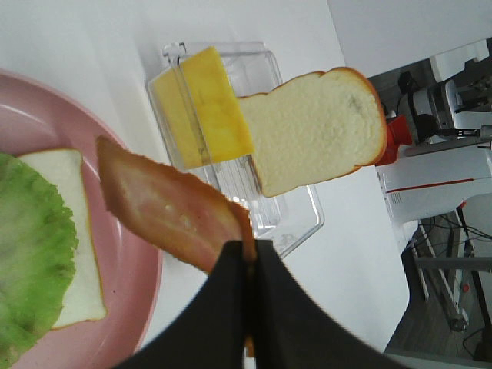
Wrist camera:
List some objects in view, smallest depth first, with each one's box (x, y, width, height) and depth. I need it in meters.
1. green lettuce leaf: [0, 153, 78, 216], 0.209 m
2. white bread slice: [19, 148, 87, 180], 0.226 m
3. pink plate: [0, 70, 161, 299], 0.234 m
4. yellow cheese slice: [152, 47, 101, 121], 0.279 m
5. white bread slice: [239, 68, 148, 129], 0.358 m

